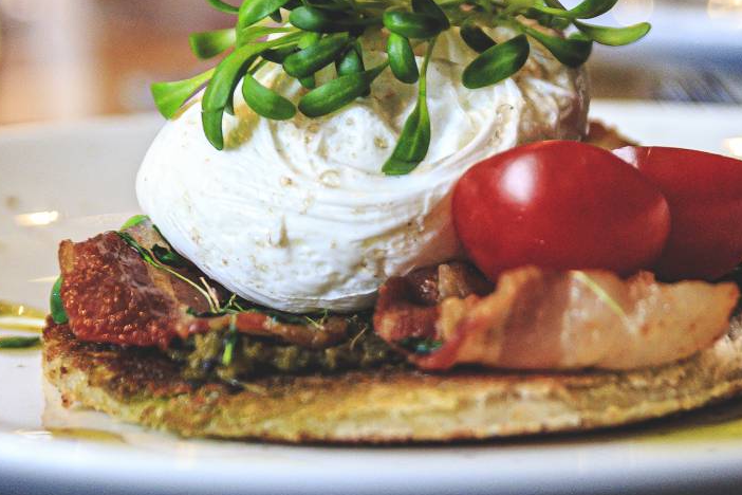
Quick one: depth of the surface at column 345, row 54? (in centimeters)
47.2 centimeters
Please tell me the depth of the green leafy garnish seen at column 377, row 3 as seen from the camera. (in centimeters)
47.5 centimeters
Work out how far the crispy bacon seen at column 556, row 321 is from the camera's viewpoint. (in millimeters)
434 millimeters
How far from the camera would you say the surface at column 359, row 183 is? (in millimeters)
470 millimeters
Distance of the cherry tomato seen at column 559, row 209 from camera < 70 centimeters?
yes
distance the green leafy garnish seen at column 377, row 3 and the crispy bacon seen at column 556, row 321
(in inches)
2.6 inches
